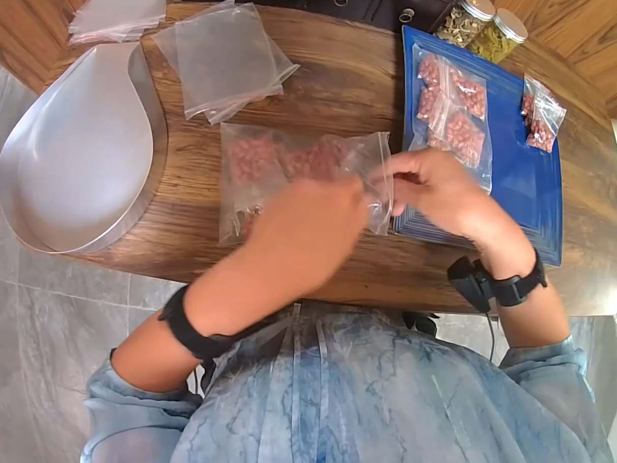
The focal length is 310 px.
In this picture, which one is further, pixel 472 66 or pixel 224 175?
pixel 472 66

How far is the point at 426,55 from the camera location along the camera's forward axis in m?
0.37

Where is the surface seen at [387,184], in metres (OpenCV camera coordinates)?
(0.074, -0.045, 0.287)

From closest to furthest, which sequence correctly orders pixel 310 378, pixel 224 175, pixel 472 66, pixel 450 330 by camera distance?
1. pixel 310 378
2. pixel 224 175
3. pixel 472 66
4. pixel 450 330

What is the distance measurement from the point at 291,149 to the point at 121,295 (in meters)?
0.99

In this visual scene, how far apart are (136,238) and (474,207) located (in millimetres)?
348

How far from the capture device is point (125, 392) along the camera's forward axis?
21.8cm

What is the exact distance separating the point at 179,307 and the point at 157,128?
229 mm

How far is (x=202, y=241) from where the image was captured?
0.33 meters

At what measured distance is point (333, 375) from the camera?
22.8 cm

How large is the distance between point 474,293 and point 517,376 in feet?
0.36

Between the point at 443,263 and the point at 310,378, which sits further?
the point at 443,263

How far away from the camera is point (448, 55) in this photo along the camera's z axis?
1.271ft

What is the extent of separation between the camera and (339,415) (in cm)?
19.3

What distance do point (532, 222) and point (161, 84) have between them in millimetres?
565

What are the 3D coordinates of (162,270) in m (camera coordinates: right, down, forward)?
(-0.162, 0.043, 0.320)

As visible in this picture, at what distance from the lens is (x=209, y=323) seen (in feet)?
0.71

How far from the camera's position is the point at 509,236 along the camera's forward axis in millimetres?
232

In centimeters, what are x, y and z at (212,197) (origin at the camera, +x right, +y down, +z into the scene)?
(-10.6, -3.8, 33.6)

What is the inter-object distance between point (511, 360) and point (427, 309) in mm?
133

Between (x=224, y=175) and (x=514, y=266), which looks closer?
(x=514, y=266)

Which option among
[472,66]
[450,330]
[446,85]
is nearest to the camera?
[446,85]

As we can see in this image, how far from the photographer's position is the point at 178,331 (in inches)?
8.53
